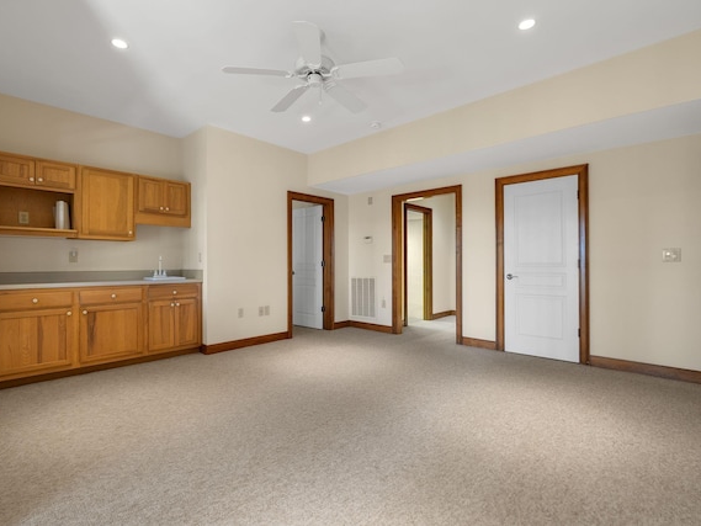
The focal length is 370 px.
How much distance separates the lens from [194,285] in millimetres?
4536

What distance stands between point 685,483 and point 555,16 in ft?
9.68

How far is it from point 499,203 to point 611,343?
1.98 metres

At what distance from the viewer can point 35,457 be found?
2.06m

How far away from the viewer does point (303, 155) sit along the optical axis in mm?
5811

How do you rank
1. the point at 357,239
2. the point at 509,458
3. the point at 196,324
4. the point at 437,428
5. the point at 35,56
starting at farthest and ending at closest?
the point at 357,239, the point at 196,324, the point at 35,56, the point at 437,428, the point at 509,458

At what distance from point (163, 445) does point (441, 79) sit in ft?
12.1

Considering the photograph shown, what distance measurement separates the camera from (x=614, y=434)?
8.12 ft

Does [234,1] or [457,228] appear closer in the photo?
[234,1]

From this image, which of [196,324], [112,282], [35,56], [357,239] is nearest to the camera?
[35,56]

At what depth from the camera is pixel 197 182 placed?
15.4ft

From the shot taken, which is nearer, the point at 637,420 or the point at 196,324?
the point at 637,420

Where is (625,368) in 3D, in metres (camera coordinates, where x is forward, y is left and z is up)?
(3.97, -2.83, -1.09)

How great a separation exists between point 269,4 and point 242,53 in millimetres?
667

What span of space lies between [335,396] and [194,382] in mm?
1383

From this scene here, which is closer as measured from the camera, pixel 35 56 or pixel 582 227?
pixel 35 56

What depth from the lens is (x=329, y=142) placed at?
5.31 metres

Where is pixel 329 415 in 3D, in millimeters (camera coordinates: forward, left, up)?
(2724, 158, -1116)

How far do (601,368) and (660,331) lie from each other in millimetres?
650

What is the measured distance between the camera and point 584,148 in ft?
13.4

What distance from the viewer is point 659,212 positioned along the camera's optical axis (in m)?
3.81

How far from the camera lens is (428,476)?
196 cm

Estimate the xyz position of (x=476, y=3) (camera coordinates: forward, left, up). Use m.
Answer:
(2.56, -0.84, 1.75)
